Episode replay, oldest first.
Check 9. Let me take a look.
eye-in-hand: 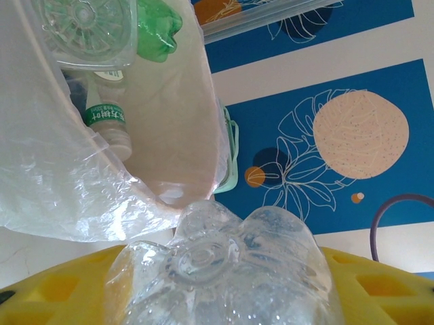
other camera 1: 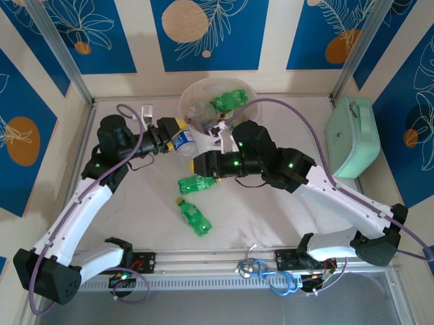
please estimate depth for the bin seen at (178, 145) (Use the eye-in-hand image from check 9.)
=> That's 320 mm.
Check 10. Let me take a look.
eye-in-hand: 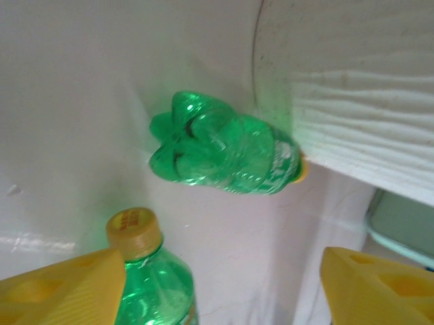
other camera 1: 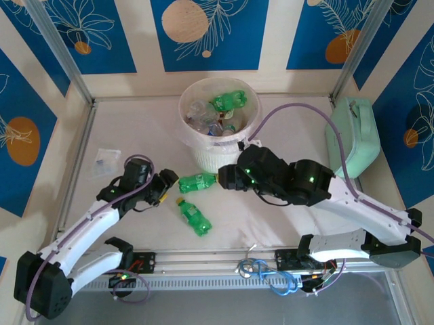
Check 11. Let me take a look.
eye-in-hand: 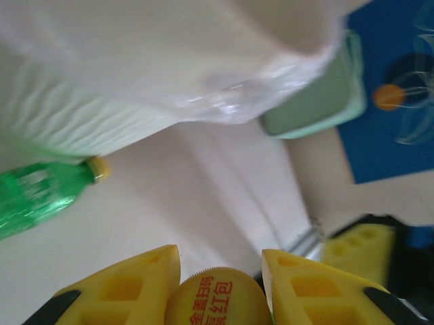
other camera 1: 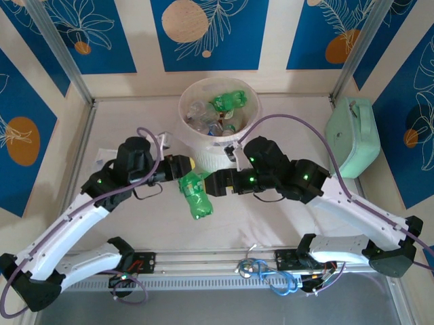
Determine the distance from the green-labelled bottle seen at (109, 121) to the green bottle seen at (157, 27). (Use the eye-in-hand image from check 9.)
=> Looks like 113 mm.
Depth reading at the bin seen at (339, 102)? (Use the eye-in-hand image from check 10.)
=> That's 182 mm.
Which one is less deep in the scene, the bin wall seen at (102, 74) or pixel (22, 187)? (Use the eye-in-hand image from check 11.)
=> The closer one is the bin wall seen at (102, 74).
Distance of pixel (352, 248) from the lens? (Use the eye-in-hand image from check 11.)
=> It's about 174 mm away.
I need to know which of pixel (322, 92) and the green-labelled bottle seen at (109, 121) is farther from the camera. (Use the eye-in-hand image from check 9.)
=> Pixel (322, 92) is farther.
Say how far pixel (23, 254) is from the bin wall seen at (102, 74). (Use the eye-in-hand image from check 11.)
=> Best guess: 247 mm.
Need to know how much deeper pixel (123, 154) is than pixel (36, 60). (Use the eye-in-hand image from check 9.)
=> Pixel (123, 154) is 165 mm farther back.
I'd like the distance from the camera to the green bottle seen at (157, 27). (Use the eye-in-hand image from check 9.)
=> Its depth is about 278 mm.
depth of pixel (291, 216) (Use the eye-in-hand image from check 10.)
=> Depth: 359 mm.
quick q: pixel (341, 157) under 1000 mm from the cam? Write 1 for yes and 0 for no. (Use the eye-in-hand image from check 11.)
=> 1
